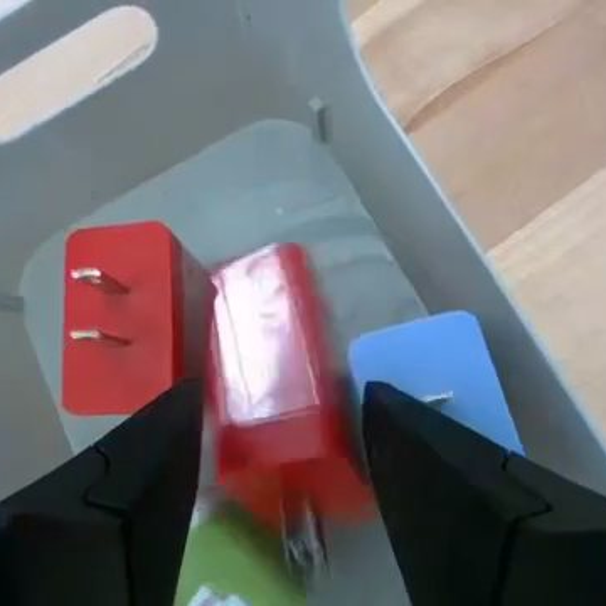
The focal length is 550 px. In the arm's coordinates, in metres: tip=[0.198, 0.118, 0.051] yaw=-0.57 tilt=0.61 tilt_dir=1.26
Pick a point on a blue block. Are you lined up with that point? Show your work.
Blue block: pixel (425, 356)
Going straight down, the gripper lands at: (285, 406)
Gap right in the image ≈ 0.029 m
Gap up in the image ≈ 0.009 m
Image right, in the arm's axes = (cos(yaw), sin(yaw)) = (cos(-0.57), sin(-0.57)) = (0.842, -0.540)
Image up, in the arm's axes = (-sin(yaw), cos(yaw)) = (0.540, 0.842)
Move = gap right × image right + gap up × image up = 0.029 × (0.842, -0.540) + 0.009 × (0.540, 0.842) = (0.029, -0.008) m
New position = tip + move = (0.198, 0.118) + (0.029, -0.008) = (0.227, 0.110) m
Distance to move = √(0.029² + (-0.008)²) = 0.030 m
Lined up (within 0.02 m)? 0.030 ≥ 0.02, so no
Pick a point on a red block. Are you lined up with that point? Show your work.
Red block: pixel (148, 313)
Going straight down, the gripper lands at: (285, 406)
Gap right in the image ≈ -0.031 m
Gap up in the image ≈ 0.021 m
Image right, in the arm's axes = (cos(yaw), sin(yaw)) = (cos(-0.57), sin(-0.57)) = (0.842, -0.540)
Image up, in the arm's axes = (-sin(yaw), cos(yaw)) = (0.540, 0.842)
Move = gap right × image right + gap up × image up = -0.031 × (0.842, -0.540) + 0.021 × (0.540, 0.842) = (-0.015, 0.034) m
New position = tip + move = (0.198, 0.118) + (-0.015, 0.034) = (0.183, 0.152) m
Distance to move = √((-0.015)² + 0.034²) = 0.037 m
Lined up (within 0.02 m)? 0.037 ≥ 0.02, so no
